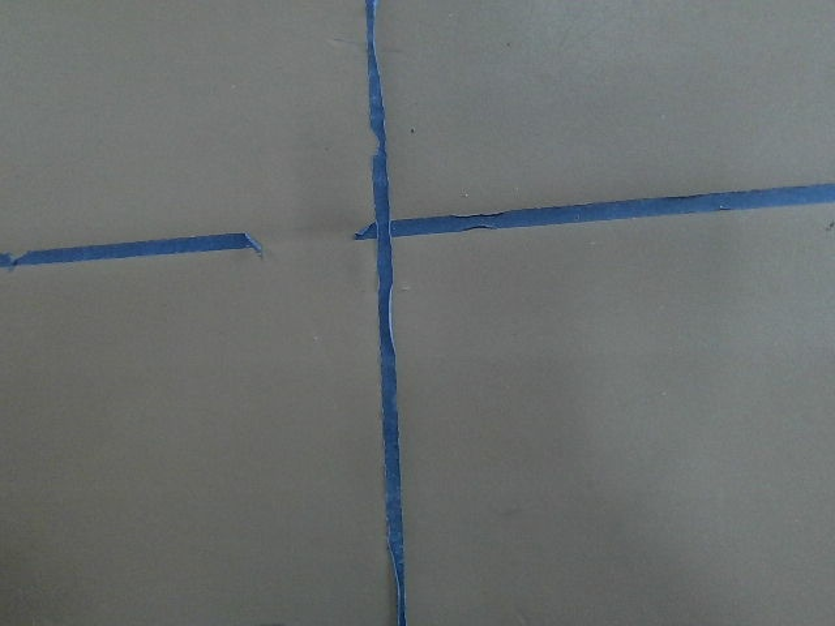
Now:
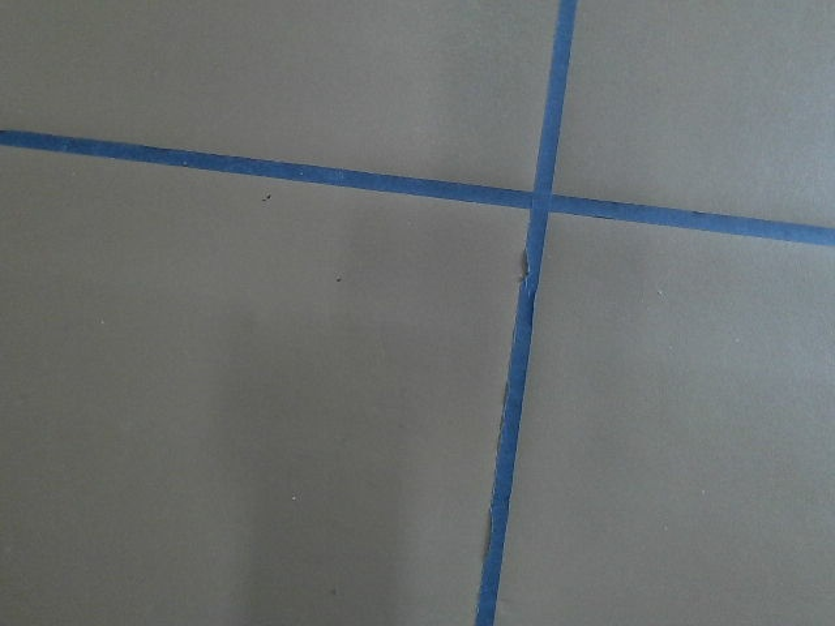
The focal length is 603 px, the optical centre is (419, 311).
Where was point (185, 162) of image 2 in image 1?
[716, 205]
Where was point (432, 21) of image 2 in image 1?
out of view
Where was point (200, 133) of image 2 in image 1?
[725, 170]
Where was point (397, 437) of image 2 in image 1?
out of view
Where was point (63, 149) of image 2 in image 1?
[569, 219]
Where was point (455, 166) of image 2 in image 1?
out of view
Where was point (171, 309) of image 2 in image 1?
[735, 366]
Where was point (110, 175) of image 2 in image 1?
[630, 236]
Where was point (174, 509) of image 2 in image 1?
[786, 577]
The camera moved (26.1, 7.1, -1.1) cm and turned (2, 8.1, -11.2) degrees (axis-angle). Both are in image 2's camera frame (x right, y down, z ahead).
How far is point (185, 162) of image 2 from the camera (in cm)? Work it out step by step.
Same point in image 1: (716, 205)
Lens distortion: small
Corrected for the turn = (716, 205) rotated by (-2, -8.1, 11.2) degrees = (628, 280)
Parallax in x = 628 − 185 = 443 px
Pixels from centre = 628 − 419 = 209 px
Depth = (focal length × move right − pixels from centre × move ahead) ÷ parallax = (603 × 26.1 − 209 × (-1.1)) ÷ 443 = (15738.3 − (-229.9)) ÷ 443 = 15968.2 ÷ 443 = 36.0 cm
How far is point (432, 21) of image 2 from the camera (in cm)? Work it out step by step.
Same point in image 1: out of view, so can't triangulate
Depth ≈ 35.7 cm
